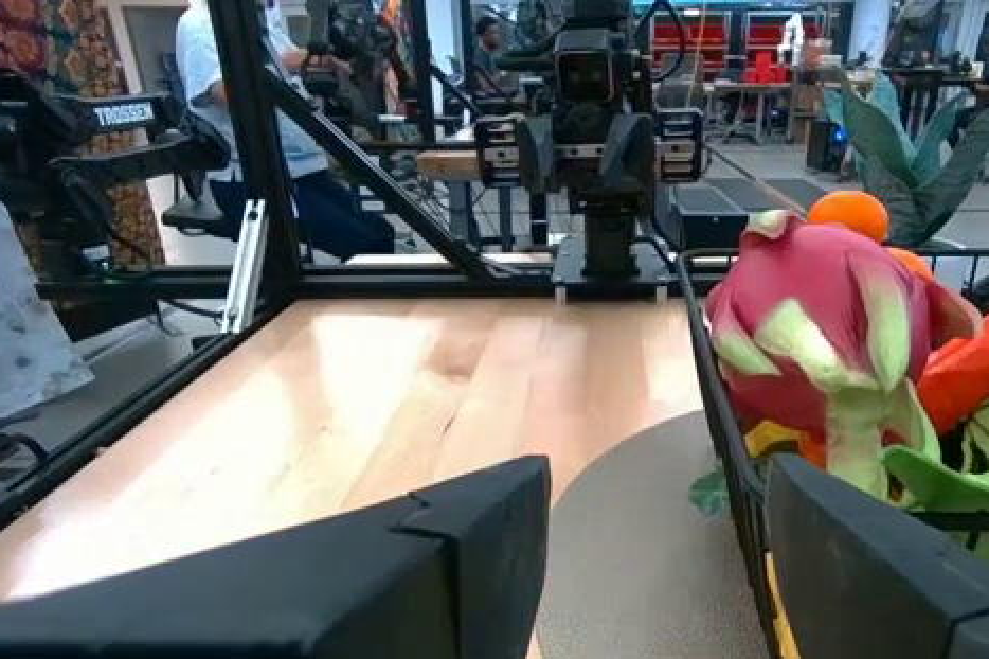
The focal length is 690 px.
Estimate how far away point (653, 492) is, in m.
0.399
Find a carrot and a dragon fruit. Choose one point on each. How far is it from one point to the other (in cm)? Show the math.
Carrot: pixel (975, 367), depth ≈ 28.3 cm
Dragon fruit: pixel (829, 325), depth ≈ 24.2 cm
Gap in the image plane ≈ 7.6 cm
Depth gap = 28.3 - 24.2 = 4.1 cm
Straight-line distance = sqrt(gap in the image plane^2 + depth gap^2) = sqrt(7.6^2 + 4.1^2) = 8.6 cm
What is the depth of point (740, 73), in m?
5.151
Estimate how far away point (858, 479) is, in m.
0.231
